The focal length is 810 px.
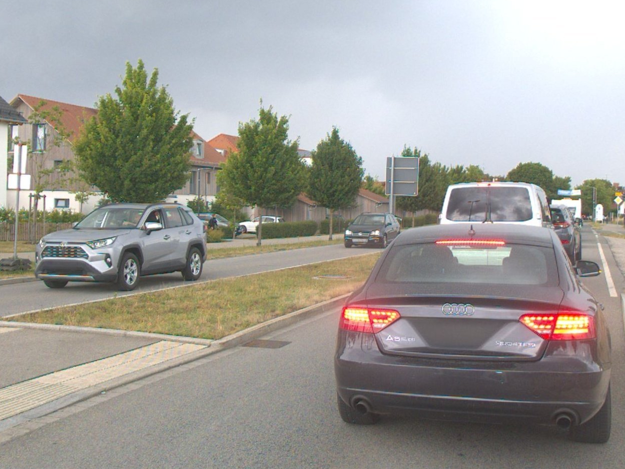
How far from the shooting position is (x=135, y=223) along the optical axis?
18180mm

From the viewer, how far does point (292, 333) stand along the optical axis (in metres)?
10.3

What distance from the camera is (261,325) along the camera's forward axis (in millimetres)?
10212

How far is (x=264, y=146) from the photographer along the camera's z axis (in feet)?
133

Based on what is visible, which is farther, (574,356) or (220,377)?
(220,377)

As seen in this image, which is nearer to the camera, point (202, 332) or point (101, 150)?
point (202, 332)

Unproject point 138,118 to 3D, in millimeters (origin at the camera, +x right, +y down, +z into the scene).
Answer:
(-6454, -4091, 29673)

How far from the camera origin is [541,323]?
4760 mm

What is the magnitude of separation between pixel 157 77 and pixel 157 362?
23286 mm

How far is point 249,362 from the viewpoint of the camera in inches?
329

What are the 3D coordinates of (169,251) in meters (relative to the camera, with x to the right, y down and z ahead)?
(-2.97, 0.33, 16.71)

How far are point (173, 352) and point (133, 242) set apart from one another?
7.00 m

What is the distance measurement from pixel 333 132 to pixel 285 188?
12988 mm

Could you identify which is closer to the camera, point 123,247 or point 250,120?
point 123,247

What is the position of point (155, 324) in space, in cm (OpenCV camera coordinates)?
(-199, 109, 1022)

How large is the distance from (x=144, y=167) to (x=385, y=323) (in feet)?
80.8

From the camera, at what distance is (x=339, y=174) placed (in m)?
51.6

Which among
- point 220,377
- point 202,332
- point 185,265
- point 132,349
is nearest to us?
point 220,377

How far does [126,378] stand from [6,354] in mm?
1771

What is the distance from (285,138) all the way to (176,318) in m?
31.0

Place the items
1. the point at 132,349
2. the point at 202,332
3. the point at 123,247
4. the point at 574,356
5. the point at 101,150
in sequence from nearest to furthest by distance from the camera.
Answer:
1. the point at 574,356
2. the point at 132,349
3. the point at 202,332
4. the point at 123,247
5. the point at 101,150

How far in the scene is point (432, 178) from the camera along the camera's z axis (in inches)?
2919

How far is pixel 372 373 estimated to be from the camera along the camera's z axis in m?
4.99
